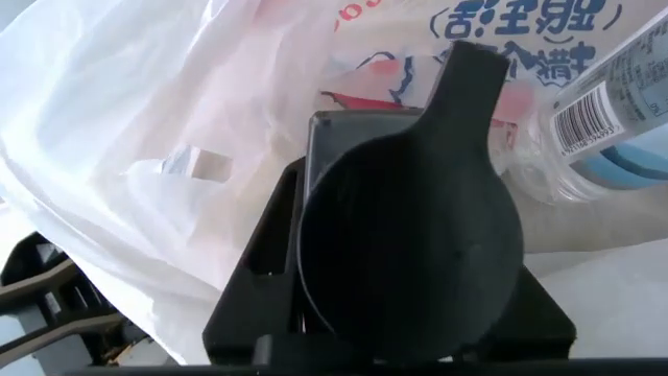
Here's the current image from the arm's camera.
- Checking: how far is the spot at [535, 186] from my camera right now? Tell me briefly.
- Looks like 18.5cm.
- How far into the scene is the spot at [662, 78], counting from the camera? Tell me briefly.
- Estimated at 10.4cm.
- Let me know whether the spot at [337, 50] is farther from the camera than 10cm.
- yes
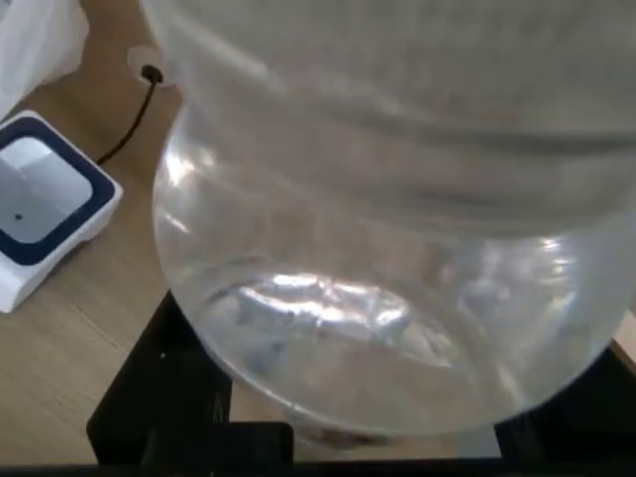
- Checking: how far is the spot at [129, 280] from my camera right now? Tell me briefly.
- Looks like 39.4cm.
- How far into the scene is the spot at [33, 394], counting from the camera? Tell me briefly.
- Estimated at 31.6cm.
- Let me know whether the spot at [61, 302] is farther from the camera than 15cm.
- yes
